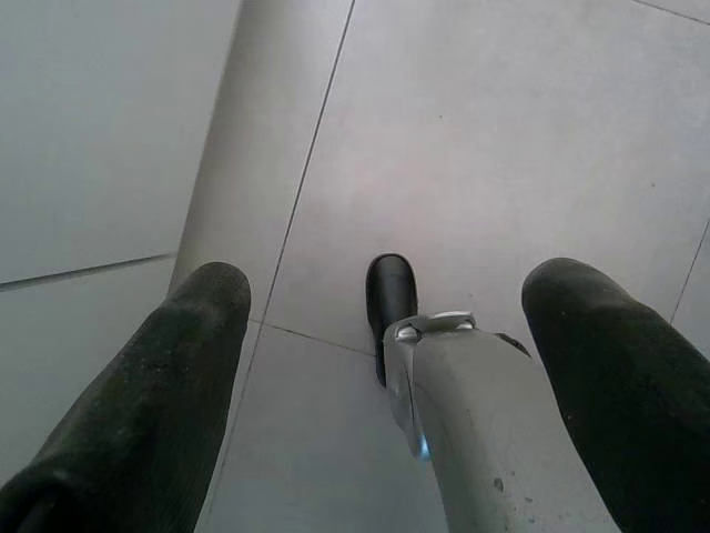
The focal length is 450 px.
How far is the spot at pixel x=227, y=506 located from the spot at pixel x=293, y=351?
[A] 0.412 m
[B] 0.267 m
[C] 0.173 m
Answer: B
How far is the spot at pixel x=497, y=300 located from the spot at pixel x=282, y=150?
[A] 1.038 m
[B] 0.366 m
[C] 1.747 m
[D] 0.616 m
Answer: B
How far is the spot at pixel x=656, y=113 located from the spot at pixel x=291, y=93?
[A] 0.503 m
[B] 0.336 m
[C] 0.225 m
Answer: A
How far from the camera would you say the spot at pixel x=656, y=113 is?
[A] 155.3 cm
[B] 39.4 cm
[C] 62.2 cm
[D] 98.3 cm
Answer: C
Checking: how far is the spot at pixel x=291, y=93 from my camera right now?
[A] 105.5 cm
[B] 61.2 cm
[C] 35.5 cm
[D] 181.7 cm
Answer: B
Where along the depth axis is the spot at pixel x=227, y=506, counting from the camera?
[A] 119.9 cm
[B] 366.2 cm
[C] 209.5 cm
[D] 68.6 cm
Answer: D
